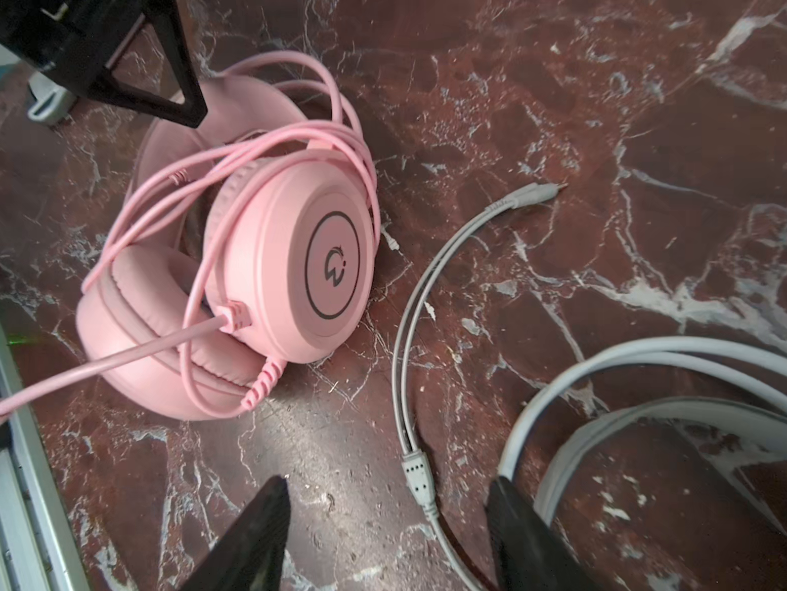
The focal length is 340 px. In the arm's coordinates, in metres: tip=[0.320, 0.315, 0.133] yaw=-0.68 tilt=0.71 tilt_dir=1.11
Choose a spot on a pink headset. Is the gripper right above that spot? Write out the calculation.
Pink headset: at (280, 277)
Spot straight below the gripper: (416, 431)
Gap right in the image: about -0.047 m
Gap up in the image: about 0.068 m
Image right, in the arm's axes = (cos(yaw), sin(yaw)) = (cos(-0.68), sin(-0.68)) = (0.778, -0.629)
Image up, in the arm's axes = (-sin(yaw), cos(yaw)) = (0.629, 0.778)
Move = gap right * image right + gap up * image up = -0.047 * (0.778, -0.629) + 0.068 * (0.629, 0.778) = (0.006, 0.082) m
Target = tip + move = (0.320, 0.315) + (0.006, 0.082) = (0.326, 0.397) m
Distance to move = sqrt(0.006^2 + 0.082^2) = 0.082 m
Lined up (within 0.02 m)? 0.082 >= 0.02, so no
